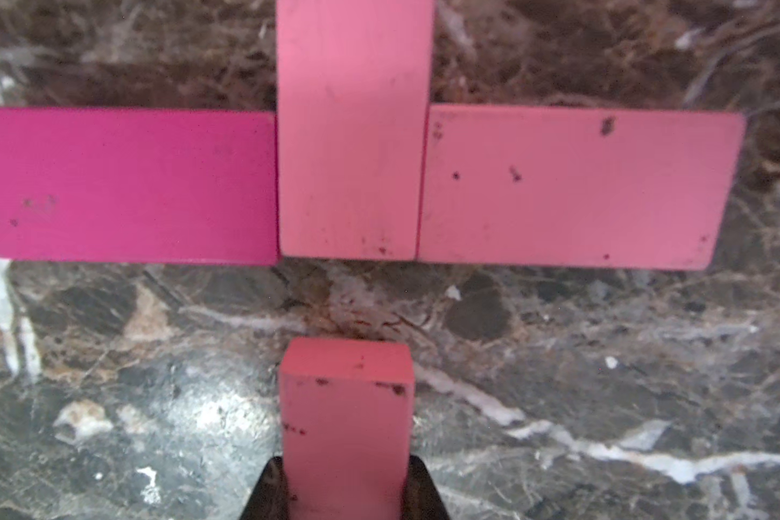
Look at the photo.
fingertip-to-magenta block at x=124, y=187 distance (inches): 3.2
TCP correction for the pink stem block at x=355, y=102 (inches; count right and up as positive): 0.1, 3.3
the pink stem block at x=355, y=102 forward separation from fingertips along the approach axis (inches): 0.5
